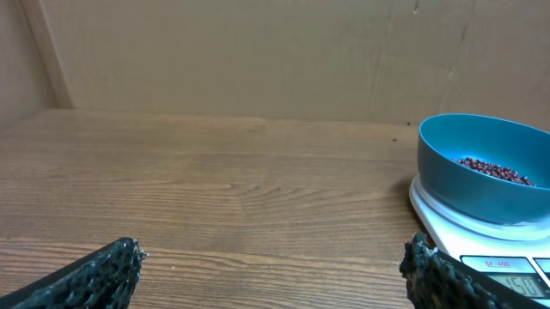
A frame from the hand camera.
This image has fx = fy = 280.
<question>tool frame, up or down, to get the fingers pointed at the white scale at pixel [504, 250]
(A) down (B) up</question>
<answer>A</answer>
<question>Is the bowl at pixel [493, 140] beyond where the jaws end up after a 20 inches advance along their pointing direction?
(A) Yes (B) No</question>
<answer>B</answer>
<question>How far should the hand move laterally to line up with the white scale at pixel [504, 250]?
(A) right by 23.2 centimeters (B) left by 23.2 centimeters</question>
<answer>A</answer>
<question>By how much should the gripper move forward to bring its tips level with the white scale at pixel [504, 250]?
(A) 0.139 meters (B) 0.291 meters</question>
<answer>A</answer>
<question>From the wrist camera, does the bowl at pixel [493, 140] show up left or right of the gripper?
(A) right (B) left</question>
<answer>A</answer>
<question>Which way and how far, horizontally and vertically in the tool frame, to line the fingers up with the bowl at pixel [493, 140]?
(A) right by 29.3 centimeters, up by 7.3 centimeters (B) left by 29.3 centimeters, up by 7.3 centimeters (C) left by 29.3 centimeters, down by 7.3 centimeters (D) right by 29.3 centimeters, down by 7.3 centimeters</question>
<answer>D</answer>
